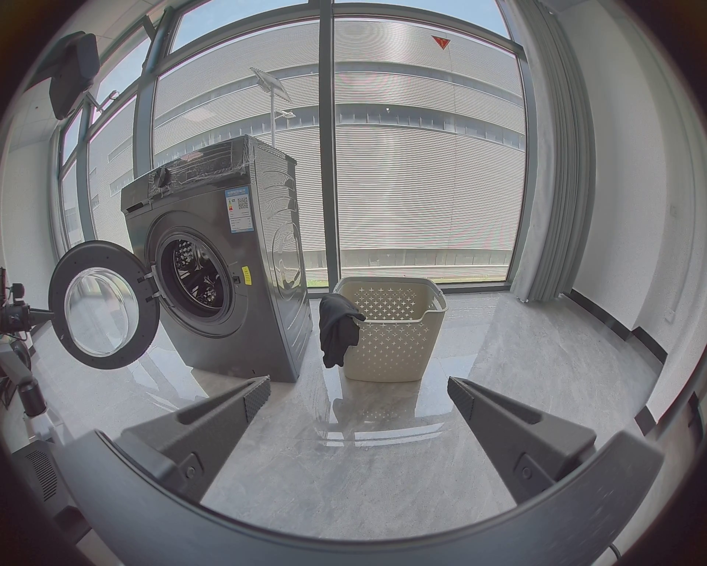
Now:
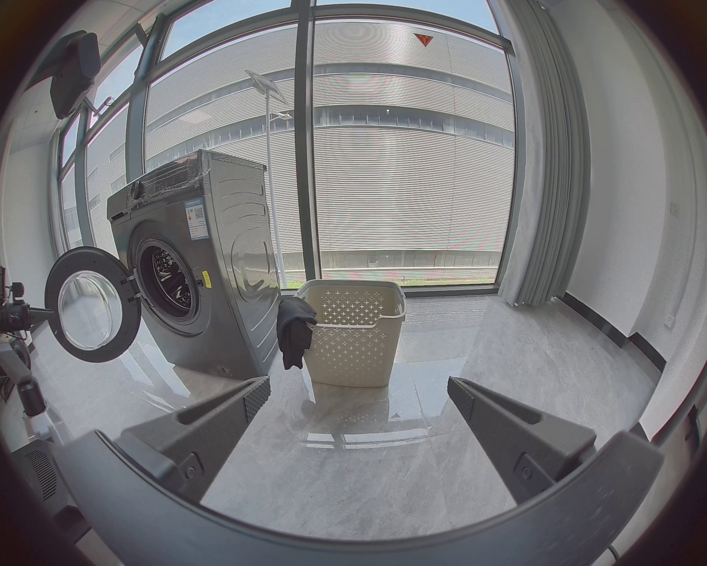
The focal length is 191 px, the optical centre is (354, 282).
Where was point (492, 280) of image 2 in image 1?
[502, 277]
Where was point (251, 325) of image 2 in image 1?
[287, 324]
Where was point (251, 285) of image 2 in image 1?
[287, 282]
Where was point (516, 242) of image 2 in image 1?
[527, 241]
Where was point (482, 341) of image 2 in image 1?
[501, 335]
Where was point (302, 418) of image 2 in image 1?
[340, 416]
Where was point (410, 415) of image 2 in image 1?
[446, 408]
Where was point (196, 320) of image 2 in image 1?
[227, 319]
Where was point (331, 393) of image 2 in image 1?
[368, 389]
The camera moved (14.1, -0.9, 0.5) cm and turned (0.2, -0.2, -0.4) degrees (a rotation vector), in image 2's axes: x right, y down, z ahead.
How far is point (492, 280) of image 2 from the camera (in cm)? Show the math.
In image 1: (502, 277)
Lens distortion: too large to triangulate
Depth by eye ~ 139.5 cm
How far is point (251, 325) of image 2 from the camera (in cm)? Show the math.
In image 1: (287, 324)
Lens distortion: too large to triangulate
Depth by eye ~ 63.3 cm
